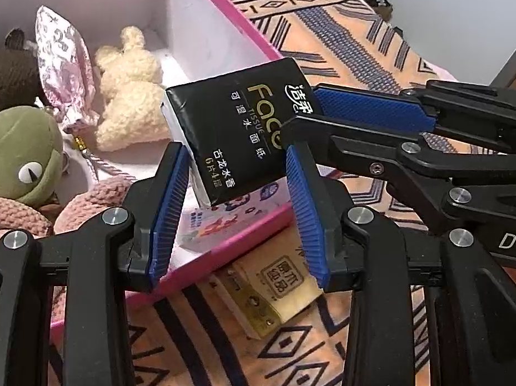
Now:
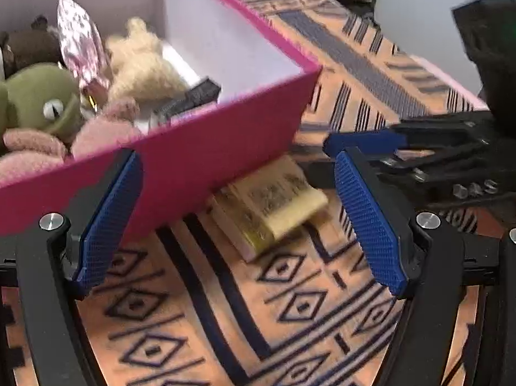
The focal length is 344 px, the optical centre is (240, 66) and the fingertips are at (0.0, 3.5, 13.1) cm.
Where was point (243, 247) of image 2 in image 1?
[247, 325]
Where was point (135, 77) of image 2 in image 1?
[127, 119]
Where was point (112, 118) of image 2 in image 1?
[98, 203]
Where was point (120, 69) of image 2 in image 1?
[112, 100]
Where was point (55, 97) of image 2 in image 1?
[32, 158]
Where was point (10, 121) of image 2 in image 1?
out of view
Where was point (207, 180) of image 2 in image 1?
[212, 258]
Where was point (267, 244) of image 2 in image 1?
[273, 327]
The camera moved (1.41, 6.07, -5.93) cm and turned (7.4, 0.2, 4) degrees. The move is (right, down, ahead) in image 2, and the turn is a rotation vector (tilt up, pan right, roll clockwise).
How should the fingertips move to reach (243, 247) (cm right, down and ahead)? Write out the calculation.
Match in image 1: (247, 325)
Lens distortion: too large to triangulate
Depth by eye: about 20.1 cm
Right of the camera: about 0.2 cm
Down from the camera: about 11.8 cm
Offset = (right, down, depth) - fingertips = (0.2, 11.8, 20.1) - (0.0, 3.5, 13.1) = (0.2, 8.3, 7.0) cm
Between the fingers? no
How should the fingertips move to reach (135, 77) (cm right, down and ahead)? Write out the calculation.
Match in image 1: (127, 119)
Lens distortion: small
Corrected for the turn = (127, 119) rotated by (-7.4, -0.2, -4) degrees = (128, 174)
Parallax in y = 174 - 77 = 97 px
Pixels from centre = 174 - 66 = 108 px
Depth = (focal length * move down - pixels from centre * move ahead) / parallax = (344 * 6.07 - 108 * (-5.93)) / 97 = (2088.08 - (-640.44)) / 97 = 2728.52 / 97 = 28.1 cm
Right of the camera: about -8.9 cm
Down from the camera: about 1.0 cm
Offset = (right, down, depth) - fingertips = (-8.9, 1.0, 28.1) - (0.0, 3.5, 13.1) = (-8.9, -2.5, 15.0) cm
Between the fingers? no
